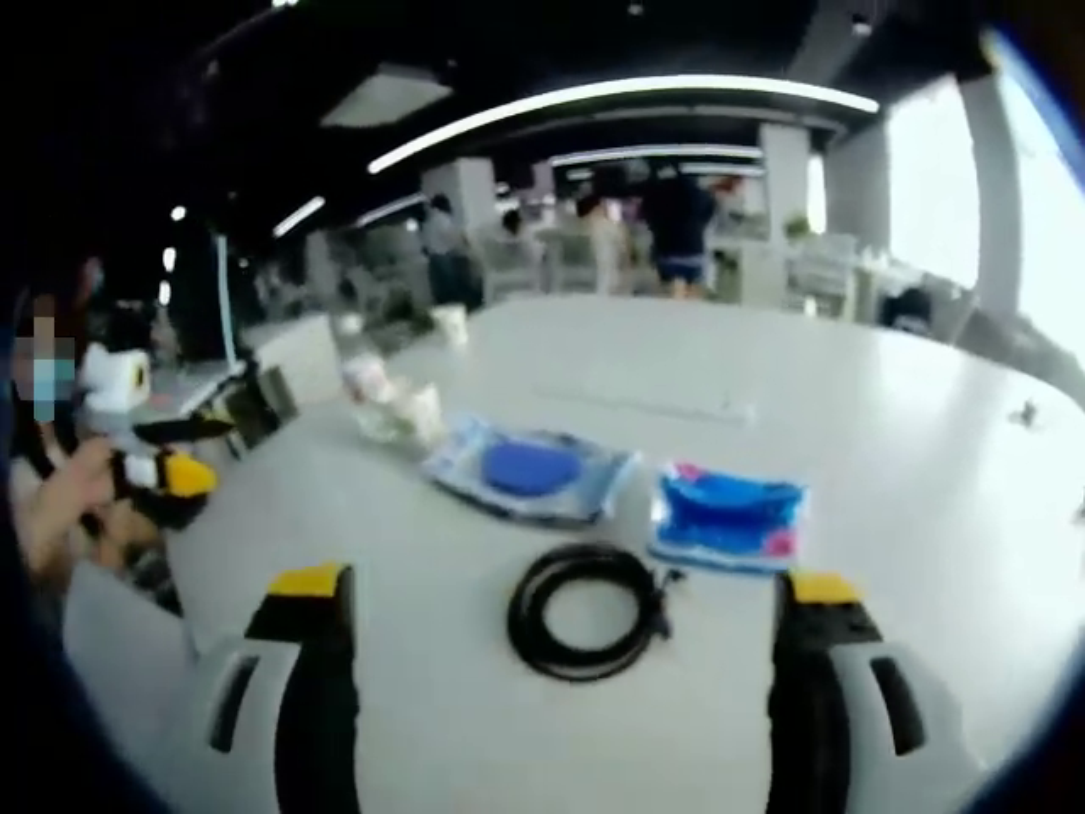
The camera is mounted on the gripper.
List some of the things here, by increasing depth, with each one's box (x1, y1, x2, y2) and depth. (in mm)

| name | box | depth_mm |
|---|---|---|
| coiled black cable | [507, 543, 683, 683] | 213 |
| blue wet wipes pack | [649, 465, 805, 573] | 277 |
| blue wet wipes pack | [422, 415, 636, 527] | 353 |
| white paper cup | [392, 383, 444, 446] | 398 |
| white paper cup | [431, 304, 468, 346] | 744 |
| white chair | [551, 229, 598, 293] | 2602 |
| white chair | [475, 236, 542, 305] | 2826 |

